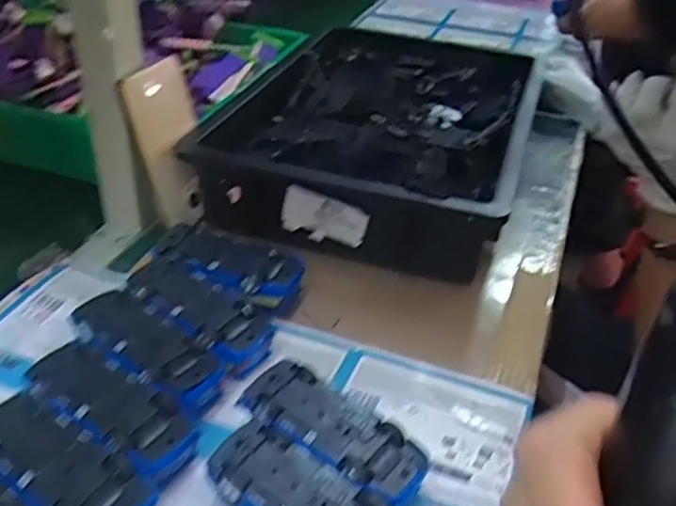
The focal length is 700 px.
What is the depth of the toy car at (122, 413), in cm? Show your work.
Opposite edges: (51, 352), (189, 459)
Real span: about 11.9 cm
Apparent span = sqrt((189 - 51)^2 + (459 - 352)^2) = 175 px
Distance from the camera = focal length * real span / apparent span = 700 * 11.9 / 175 = 47.6 cm
